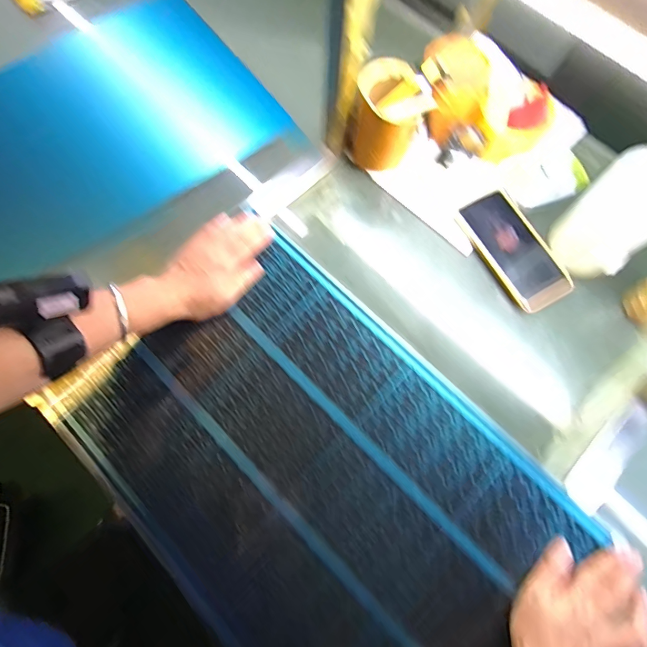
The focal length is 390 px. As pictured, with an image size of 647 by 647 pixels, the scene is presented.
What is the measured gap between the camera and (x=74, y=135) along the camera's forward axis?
83.9 centimetres

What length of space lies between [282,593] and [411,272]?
15.92 inches

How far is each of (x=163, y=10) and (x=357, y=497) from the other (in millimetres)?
895

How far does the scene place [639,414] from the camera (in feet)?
1.485

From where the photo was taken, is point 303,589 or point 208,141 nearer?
point 303,589

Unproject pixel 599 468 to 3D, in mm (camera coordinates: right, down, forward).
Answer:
(309, 163, 436)

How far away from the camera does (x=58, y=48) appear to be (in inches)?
26.57

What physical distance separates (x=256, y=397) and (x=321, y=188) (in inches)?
11.74

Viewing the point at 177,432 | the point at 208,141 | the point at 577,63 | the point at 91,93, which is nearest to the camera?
the point at 177,432

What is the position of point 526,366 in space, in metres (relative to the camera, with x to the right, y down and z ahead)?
(0.250, 0.053, 0.479)

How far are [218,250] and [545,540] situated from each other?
0.477m

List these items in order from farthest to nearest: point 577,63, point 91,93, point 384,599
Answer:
point 577,63
point 91,93
point 384,599

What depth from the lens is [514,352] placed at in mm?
486

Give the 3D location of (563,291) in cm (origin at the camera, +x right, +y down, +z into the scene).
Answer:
(29.5, -3.9, 48.0)

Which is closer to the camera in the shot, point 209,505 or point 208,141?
point 209,505

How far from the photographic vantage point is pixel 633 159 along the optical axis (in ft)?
1.257

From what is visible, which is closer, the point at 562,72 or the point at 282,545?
the point at 282,545

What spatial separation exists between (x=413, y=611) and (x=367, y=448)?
0.159 meters

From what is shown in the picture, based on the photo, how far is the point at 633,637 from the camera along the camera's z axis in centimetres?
36.7

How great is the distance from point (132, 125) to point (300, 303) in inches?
30.23

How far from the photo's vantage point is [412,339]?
0.489 metres

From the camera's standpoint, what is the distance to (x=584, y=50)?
120.0 cm

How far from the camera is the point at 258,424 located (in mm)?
434
